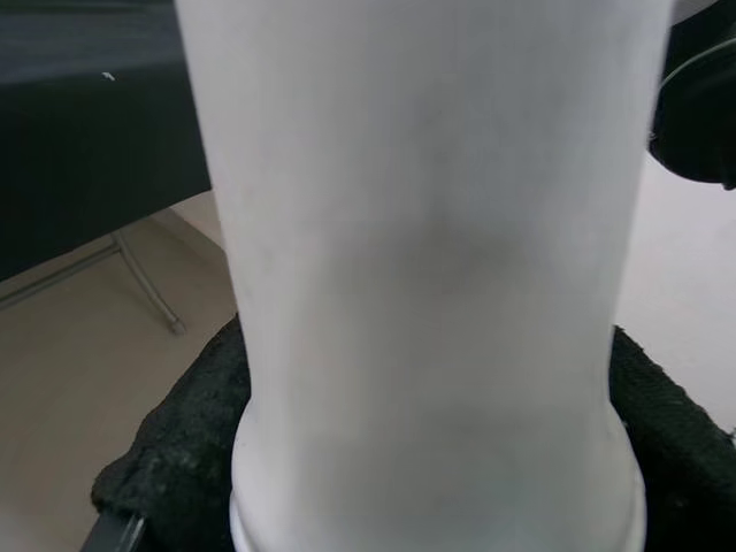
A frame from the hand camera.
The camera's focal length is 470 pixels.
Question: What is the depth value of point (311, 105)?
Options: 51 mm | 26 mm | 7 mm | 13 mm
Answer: 51 mm

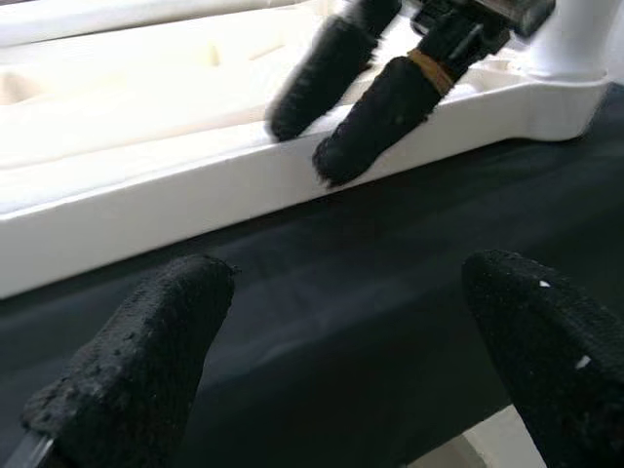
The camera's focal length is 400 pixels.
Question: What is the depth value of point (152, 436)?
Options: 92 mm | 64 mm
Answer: 64 mm

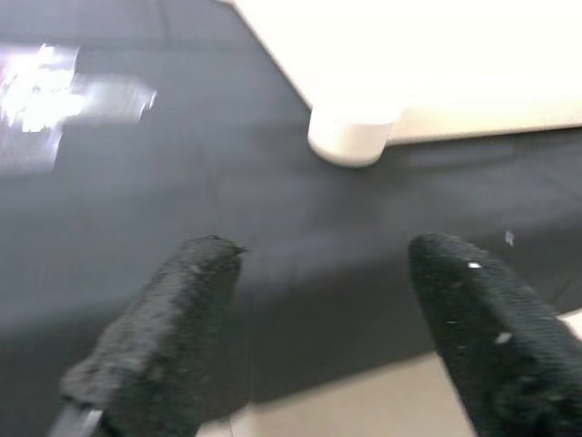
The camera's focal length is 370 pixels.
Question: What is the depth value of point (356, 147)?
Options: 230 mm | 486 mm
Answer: 230 mm

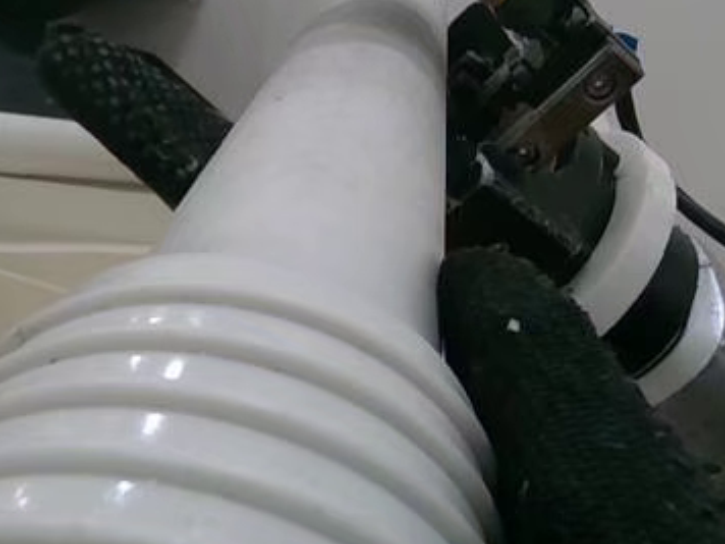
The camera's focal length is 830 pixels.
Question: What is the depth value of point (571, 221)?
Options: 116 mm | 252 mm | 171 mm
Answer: 171 mm

